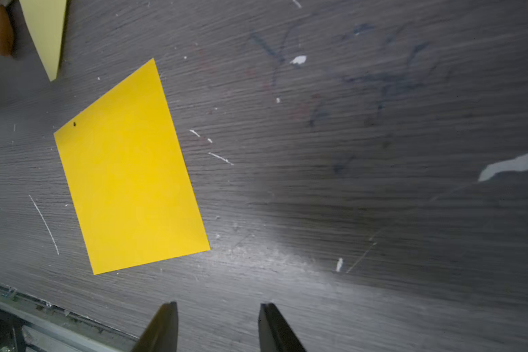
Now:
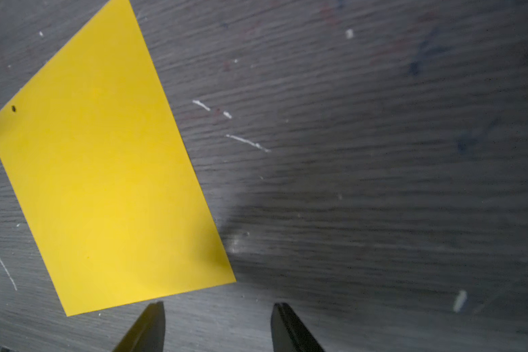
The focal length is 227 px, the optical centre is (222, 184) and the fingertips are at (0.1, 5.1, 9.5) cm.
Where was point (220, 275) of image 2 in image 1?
[200, 245]
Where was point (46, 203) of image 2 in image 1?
[89, 190]
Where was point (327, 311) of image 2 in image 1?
[265, 271]
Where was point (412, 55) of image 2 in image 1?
[310, 116]
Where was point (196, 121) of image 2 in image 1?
[191, 143]
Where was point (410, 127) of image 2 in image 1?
[309, 156]
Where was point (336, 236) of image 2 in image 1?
[270, 221]
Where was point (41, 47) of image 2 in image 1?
[98, 87]
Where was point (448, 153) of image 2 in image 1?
[329, 173]
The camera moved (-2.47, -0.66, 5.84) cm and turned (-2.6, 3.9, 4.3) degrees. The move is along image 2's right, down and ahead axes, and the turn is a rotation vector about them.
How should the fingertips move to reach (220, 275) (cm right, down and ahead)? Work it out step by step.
Match in image 1: (200, 245)
Lens distortion: small
Without the rotation = (200, 245) rotated by (2.6, -3.9, -4.3) degrees = (189, 237)
Shift in y = 237 - 275 = -38 px
Pixels from centre = 237 - 184 = 53 px
Depth = (focal length * move down - pixels from centre * move ahead) / shift = (227 * (-0.66) - 53 * 5.84) / (-38) = (-149.82 - 309.52) / (-38) = -459.34 / (-38) = 12.1 cm
Right of the camera: about -0.1 cm
Down from the camera: about 4.5 cm
Offset = (right, down, depth) - fingertips = (-0.1, 4.5, 12.1) - (0.1, 5.1, 9.5) = (-0.2, -0.6, 2.6) cm
Between the fingers? no
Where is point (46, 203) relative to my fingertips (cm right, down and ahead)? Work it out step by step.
Match in image 1: (89, 190)
Lens distortion: small
Without the rotation = (89, 190) rotated by (2.6, -3.9, -4.3) degrees = (68, 191)
Shift in x = 68 - 46 = 22 px
Pixels from centre = 68 - 222 = -154 px
Depth = (focal length * move right - pixels from centre * move ahead) / shift = (227 * (-2.47) - (-154) * 5.84) / 22 = (-560.69 - (-899.36)) / 22 = 338.67 / 22 = 15.4 cm
Right of the camera = (x - centre x) * depth / focal length = (46 - 222) * 15.4 / 227 = -11.9 cm
Down from the camera = (y - centre y) * depth / focal length = (203 - 184) * 15.4 / 227 = 1.3 cm
Offset = (right, down, depth) - fingertips = (-11.9, 1.3, 15.4) - (0.1, 5.1, 9.5) = (-12.0, -3.8, 5.9) cm
Between the fingers? no
